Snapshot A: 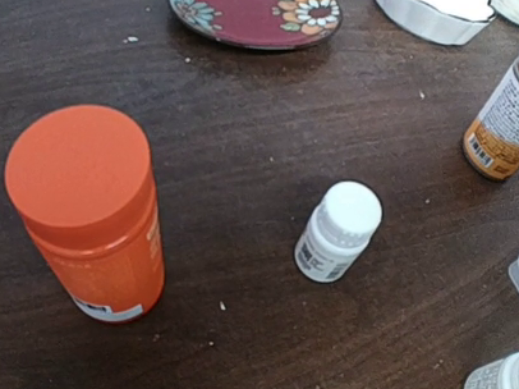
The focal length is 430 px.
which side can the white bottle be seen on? right
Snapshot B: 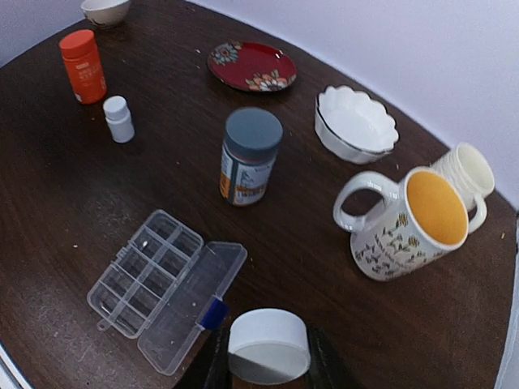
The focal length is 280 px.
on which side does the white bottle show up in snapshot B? left
